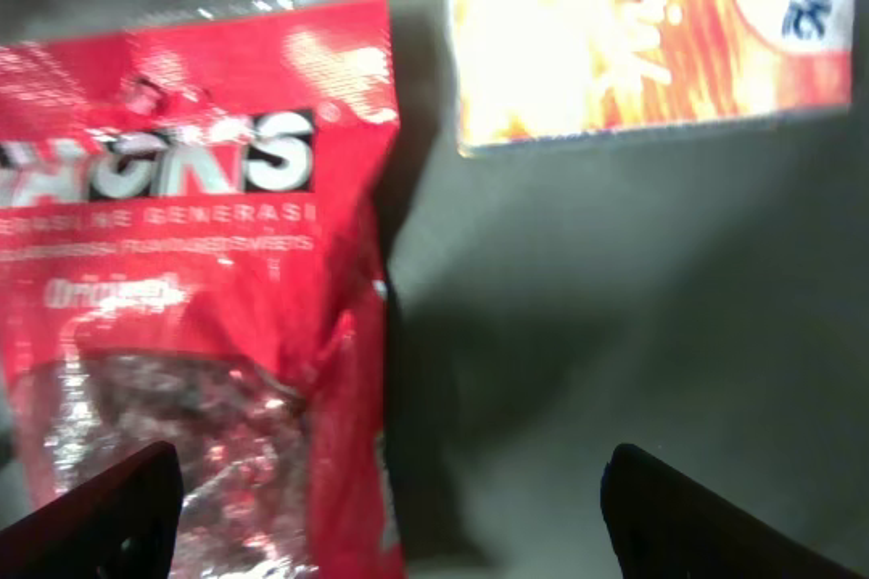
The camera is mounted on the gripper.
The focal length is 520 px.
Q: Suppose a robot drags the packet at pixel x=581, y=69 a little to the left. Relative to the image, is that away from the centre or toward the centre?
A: toward the centre
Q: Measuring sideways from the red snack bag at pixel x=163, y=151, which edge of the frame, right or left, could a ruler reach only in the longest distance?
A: right
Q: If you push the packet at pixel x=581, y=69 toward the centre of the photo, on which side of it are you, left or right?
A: right
